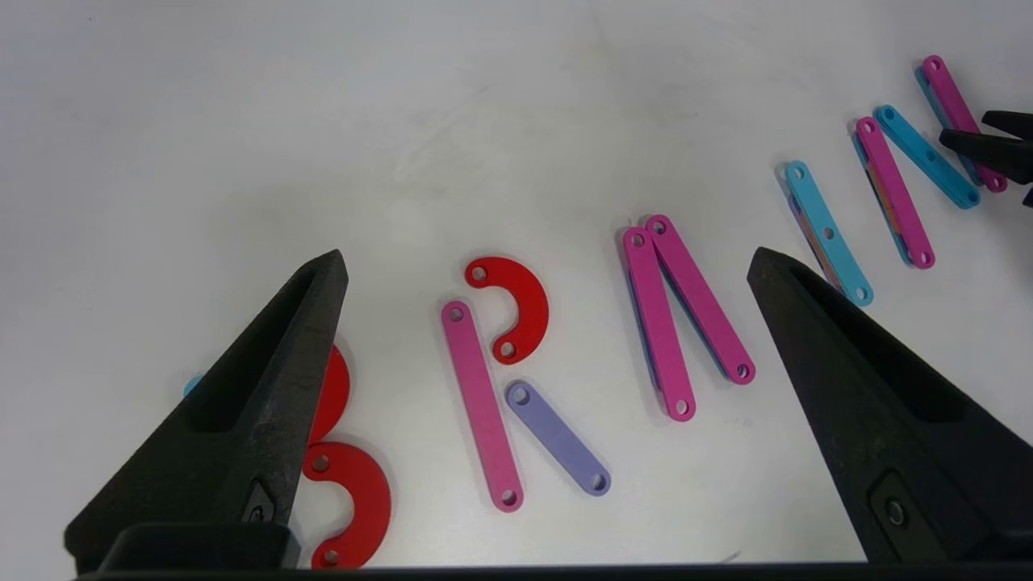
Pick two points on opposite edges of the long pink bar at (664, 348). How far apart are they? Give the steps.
Real size ≈ 13.0 cm
Opposite edges: (632, 227), (683, 420)
Size in the image = √((683 - 632)² + (420 - 227)²) = 200 px
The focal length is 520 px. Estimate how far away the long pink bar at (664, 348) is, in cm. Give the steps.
Distance = focal length × real size / size in the image = 520 × 13.0 / 200 = 33.8 cm
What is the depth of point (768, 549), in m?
0.343
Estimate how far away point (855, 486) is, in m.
0.088
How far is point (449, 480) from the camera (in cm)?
30.4
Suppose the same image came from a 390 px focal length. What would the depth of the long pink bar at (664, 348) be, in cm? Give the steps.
Distance = focal length × real size / size in the image = 390 × 13.0 / 200 = 25.4 cm
